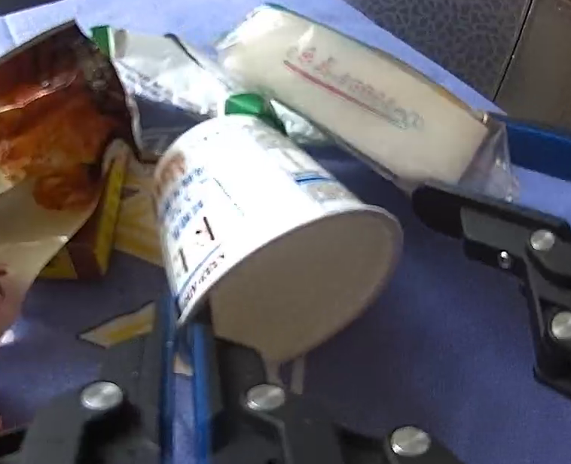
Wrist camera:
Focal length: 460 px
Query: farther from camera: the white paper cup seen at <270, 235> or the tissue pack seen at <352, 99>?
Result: The tissue pack
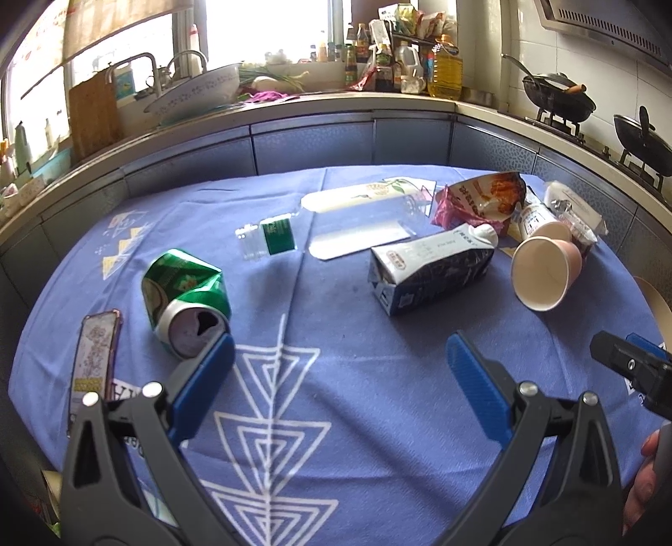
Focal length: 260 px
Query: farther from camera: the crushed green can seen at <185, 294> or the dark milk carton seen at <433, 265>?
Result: The dark milk carton
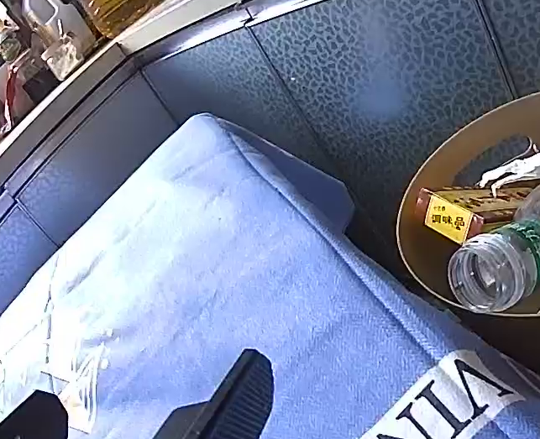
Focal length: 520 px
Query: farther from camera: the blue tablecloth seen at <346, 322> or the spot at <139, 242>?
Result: The spot at <139, 242>
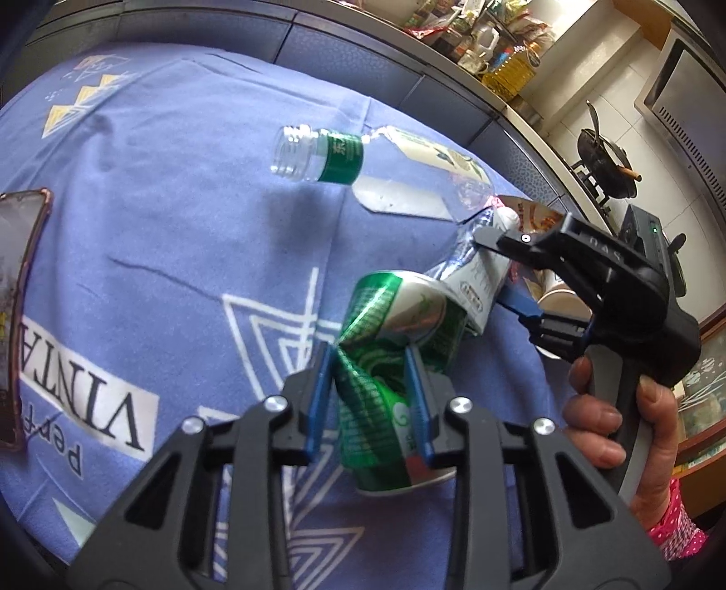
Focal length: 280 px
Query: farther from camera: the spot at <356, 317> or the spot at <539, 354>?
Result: The spot at <539, 354>
